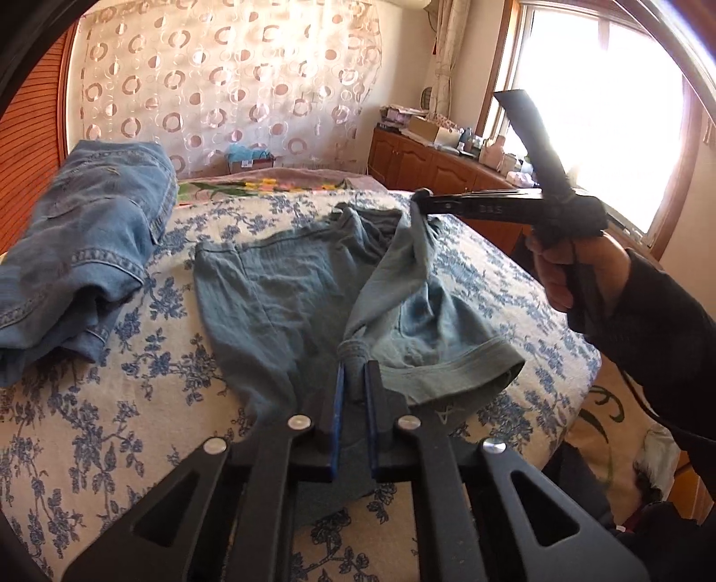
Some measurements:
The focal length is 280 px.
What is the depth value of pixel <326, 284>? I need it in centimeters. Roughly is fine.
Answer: Roughly 25 centimetres
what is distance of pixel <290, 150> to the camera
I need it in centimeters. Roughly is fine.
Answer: Roughly 185 centimetres
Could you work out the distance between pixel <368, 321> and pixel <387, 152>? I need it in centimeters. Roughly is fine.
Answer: Roughly 215 centimetres
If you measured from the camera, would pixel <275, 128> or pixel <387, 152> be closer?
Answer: Pixel <275, 128>
